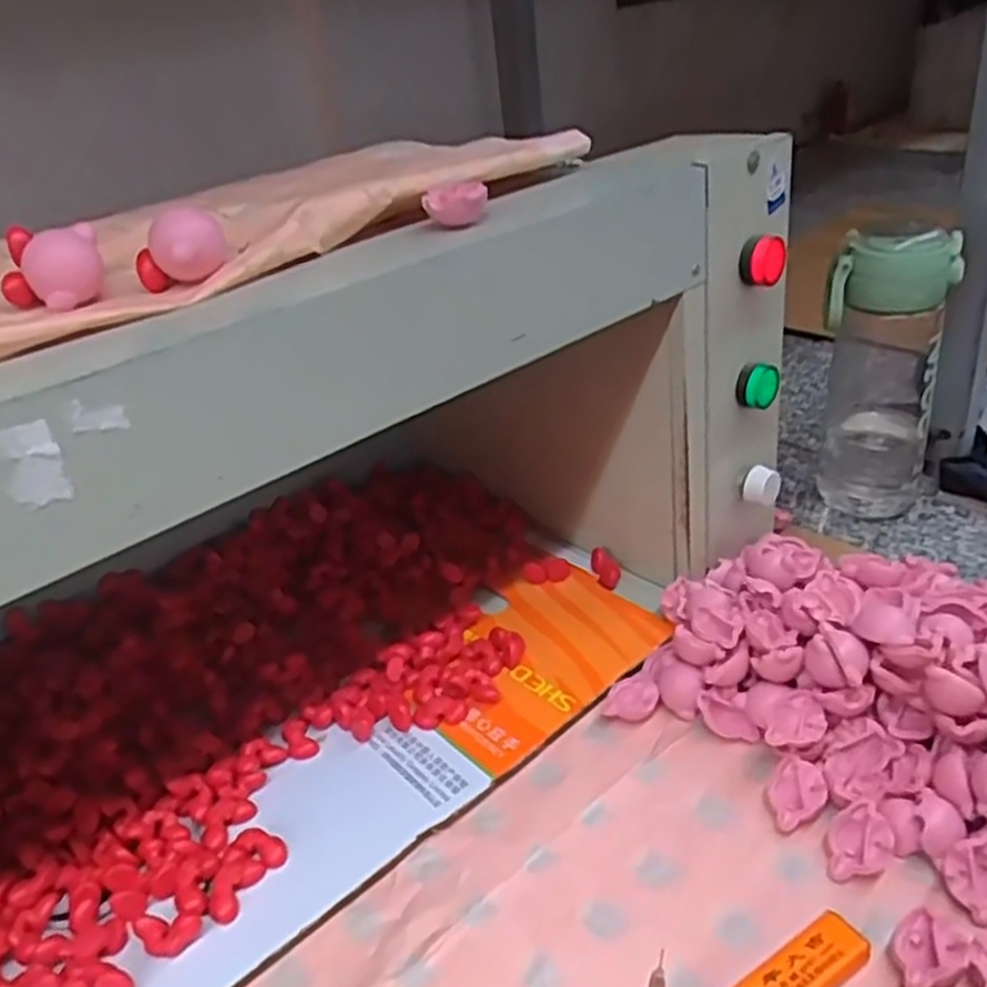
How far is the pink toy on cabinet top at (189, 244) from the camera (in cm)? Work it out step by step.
Endpoints: (136, 255), (230, 255)
True size: about 3.7 cm
Apparent size = 230 - 136 = 94 px
Focal length: about 840 px
Distance = focal length * true size / apparent size = 840 * 3.7 / 94 = 33.1 cm
